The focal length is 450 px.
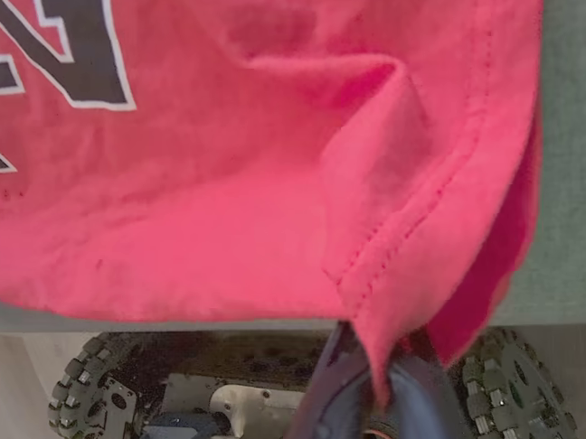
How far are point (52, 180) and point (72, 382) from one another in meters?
0.433

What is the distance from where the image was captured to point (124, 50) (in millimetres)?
147

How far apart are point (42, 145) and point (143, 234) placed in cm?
5.3

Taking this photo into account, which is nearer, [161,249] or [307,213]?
[307,213]

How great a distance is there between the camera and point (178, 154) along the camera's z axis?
15.6cm

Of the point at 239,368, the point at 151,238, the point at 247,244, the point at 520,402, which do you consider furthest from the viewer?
the point at 239,368

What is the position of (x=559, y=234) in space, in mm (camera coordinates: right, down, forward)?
(82, 5, 127)

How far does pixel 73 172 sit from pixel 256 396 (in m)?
0.353

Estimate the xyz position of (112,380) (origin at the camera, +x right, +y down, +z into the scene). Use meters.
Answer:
(-0.196, 0.179, 0.533)

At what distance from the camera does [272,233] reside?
0.444ft

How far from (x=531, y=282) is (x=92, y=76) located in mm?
160

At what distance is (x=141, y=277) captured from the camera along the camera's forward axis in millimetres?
163

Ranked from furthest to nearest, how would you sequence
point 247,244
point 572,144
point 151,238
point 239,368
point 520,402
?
1. point 239,368
2. point 520,402
3. point 151,238
4. point 247,244
5. point 572,144

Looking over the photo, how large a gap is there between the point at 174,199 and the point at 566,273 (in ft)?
0.438

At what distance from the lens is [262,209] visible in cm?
14.1

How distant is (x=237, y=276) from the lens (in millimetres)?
140

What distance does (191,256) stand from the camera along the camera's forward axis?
153 mm

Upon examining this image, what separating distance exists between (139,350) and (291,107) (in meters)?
0.488

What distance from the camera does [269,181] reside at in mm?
142

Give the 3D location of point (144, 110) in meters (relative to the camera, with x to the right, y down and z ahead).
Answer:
(-0.047, -0.035, 0.154)

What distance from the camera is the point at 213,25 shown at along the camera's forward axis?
0.127 meters

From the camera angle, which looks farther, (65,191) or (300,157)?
(65,191)
